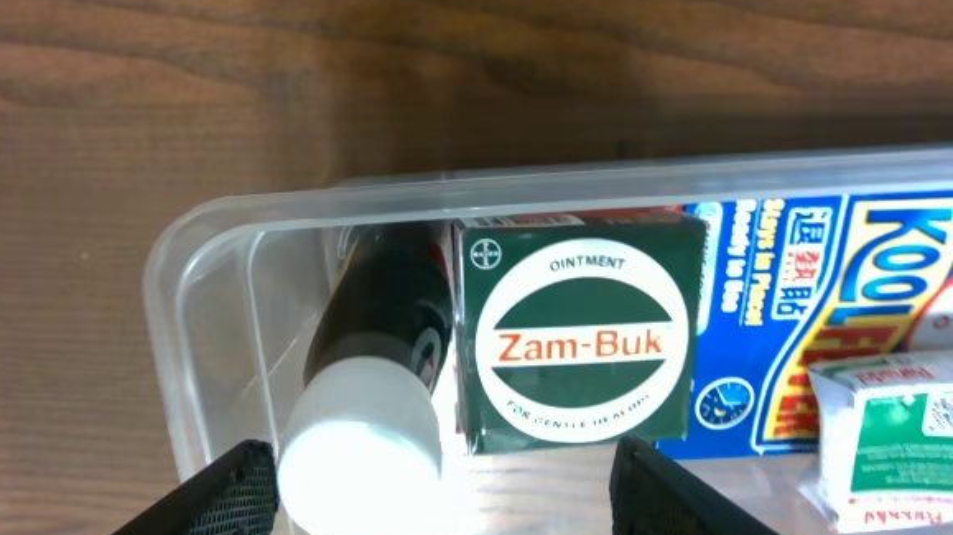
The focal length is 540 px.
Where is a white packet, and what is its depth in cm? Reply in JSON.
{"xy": [887, 450], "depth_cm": 16.3}
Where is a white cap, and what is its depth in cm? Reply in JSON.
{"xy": [361, 465], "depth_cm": 8.7}
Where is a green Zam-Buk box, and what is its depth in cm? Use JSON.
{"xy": [583, 330], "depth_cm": 14.0}
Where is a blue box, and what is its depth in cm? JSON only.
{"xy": [822, 310], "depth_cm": 17.5}
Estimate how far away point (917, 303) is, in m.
0.174
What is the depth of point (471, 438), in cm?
14.8
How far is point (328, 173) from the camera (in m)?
0.195
